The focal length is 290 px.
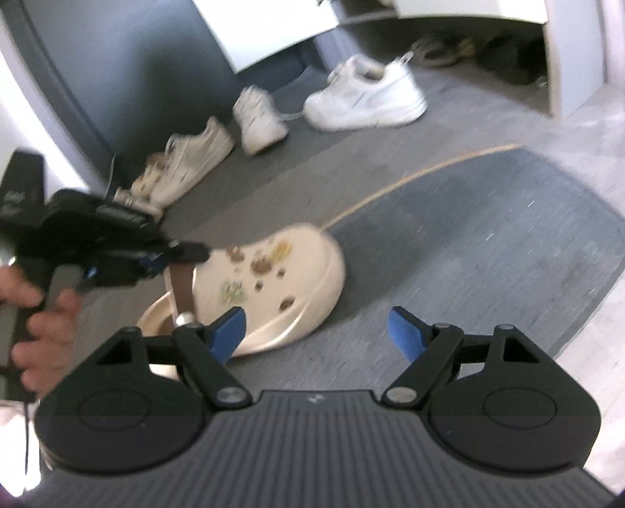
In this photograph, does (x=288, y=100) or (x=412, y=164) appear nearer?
(x=412, y=164)

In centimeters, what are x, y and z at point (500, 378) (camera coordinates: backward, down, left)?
(-5.6, 3.1, -4.5)

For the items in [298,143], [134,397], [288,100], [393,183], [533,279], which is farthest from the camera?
[288,100]

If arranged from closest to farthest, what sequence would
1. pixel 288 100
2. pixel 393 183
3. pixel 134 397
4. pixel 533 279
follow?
1. pixel 134 397
2. pixel 533 279
3. pixel 393 183
4. pixel 288 100

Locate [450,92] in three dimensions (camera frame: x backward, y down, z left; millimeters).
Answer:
(-514, -337, -291)

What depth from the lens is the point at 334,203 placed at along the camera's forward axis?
1.343ft

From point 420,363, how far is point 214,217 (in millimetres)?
527

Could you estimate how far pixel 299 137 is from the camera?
2.017ft

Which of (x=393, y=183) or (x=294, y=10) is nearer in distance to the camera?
(x=393, y=183)

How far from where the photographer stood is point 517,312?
208mm

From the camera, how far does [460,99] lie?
478 mm

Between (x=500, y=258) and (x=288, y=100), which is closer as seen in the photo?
(x=500, y=258)

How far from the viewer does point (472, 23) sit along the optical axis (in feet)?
1.81

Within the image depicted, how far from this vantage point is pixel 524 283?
22.1 centimetres

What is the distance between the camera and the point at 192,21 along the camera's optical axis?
755 millimetres

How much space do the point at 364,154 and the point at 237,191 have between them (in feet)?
0.86

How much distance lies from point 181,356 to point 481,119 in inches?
20.87

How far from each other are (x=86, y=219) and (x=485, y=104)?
0.61m

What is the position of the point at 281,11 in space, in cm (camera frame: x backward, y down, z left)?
(-69.7, -75.6, 11.1)

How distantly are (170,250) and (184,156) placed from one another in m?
0.56

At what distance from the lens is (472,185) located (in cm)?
32.3

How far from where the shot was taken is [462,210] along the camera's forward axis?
12.07 inches

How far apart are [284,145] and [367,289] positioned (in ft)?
1.45
